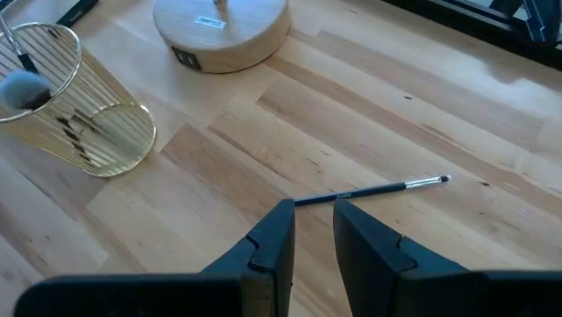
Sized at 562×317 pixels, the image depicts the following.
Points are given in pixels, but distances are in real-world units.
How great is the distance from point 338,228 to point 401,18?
30.4 cm

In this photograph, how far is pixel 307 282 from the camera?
0.737 ft

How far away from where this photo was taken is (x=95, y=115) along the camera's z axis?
218 millimetres

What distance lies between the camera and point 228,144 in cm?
27.7

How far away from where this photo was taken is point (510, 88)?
0.898 feet

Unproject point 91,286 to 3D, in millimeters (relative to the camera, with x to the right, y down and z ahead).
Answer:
(-22, 15, 35)

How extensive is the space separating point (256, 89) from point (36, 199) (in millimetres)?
224

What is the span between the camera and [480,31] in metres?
0.29

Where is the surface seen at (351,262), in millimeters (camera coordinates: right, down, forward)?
(20, 30, 85)

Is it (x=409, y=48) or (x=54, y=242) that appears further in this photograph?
(x=409, y=48)

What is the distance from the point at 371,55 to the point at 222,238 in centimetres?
23.0

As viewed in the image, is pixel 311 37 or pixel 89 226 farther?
pixel 311 37

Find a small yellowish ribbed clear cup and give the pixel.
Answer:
[88,122]

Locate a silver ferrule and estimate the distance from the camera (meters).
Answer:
(421,184), 0.246 meters

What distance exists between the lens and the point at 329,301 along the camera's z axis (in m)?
0.22

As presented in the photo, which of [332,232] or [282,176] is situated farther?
[282,176]

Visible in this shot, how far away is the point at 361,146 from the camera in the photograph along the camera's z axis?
0.867ft

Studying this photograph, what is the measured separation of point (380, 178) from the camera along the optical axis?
25.1 cm

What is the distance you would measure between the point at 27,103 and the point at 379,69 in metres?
0.28
